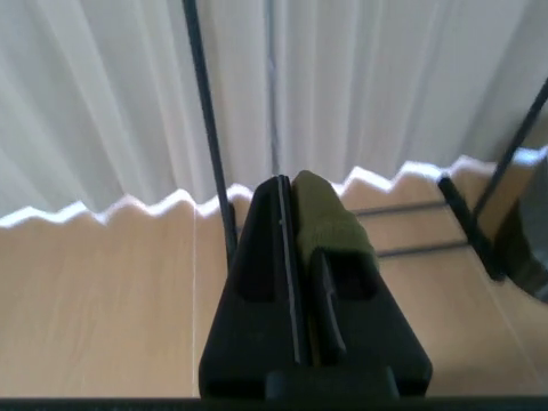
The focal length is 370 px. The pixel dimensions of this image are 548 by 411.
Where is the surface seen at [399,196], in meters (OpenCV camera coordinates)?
(0.426, -0.031, 1.285)

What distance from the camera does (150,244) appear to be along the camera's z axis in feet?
3.954

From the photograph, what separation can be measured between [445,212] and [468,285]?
0.264 m

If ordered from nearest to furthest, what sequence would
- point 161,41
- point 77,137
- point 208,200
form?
point 161,41
point 77,137
point 208,200

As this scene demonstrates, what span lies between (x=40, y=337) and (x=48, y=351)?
0.053 m

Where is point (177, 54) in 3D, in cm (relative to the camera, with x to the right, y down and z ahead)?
(-23.0, -36.3, 88.9)

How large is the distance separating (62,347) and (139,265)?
301mm

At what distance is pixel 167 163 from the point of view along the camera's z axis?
120.5cm

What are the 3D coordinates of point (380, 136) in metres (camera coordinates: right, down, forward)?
(0.341, -0.221, 1.201)

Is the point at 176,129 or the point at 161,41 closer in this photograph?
the point at 161,41

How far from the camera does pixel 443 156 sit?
129.7cm

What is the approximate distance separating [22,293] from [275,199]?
1297 mm

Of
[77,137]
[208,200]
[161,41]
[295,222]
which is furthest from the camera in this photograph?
[208,200]

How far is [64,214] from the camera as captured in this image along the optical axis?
4.204 feet

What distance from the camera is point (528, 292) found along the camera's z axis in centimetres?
103.4

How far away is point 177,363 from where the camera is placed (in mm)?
961

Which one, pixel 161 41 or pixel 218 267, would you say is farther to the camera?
pixel 218 267

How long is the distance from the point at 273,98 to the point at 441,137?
1.939ft

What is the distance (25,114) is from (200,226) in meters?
0.581

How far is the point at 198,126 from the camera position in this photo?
106.9 centimetres

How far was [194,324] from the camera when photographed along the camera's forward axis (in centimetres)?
102.8

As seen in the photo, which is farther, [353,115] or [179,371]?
[353,115]

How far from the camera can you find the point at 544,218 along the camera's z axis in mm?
902
